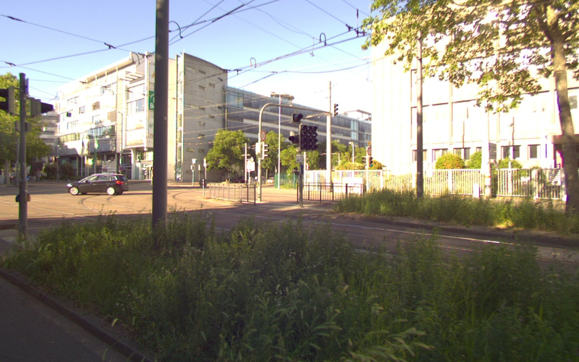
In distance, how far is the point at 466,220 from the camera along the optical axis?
11.2m

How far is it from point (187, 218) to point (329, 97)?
2363cm

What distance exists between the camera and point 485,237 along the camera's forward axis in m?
9.33

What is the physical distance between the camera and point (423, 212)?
12334 millimetres

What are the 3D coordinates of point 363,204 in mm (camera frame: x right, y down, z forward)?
(2673, 826, 13578)

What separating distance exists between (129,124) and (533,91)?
242 ft

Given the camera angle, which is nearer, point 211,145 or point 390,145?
point 390,145

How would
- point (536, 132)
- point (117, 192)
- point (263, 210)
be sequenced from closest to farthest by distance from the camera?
point (263, 210), point (117, 192), point (536, 132)

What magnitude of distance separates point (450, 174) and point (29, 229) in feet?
86.4

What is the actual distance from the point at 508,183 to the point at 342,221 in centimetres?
1909

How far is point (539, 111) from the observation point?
128 ft

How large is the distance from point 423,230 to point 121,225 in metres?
8.78

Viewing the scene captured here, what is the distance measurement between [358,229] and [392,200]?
341cm

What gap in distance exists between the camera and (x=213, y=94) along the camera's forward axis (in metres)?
77.6

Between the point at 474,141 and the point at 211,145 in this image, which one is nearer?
the point at 474,141

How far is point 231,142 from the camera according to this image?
71243 millimetres

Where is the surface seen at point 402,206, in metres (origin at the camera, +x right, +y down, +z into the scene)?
(3.93, 0.84, 13.13)

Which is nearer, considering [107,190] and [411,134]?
[107,190]

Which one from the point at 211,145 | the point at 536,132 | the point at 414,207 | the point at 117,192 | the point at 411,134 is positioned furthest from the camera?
the point at 211,145

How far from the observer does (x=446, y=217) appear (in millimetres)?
11440

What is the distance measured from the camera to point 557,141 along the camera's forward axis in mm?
38160

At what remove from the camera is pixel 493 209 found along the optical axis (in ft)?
35.2

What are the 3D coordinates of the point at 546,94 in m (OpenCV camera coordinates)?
(25.95, -8.57, 38.72)
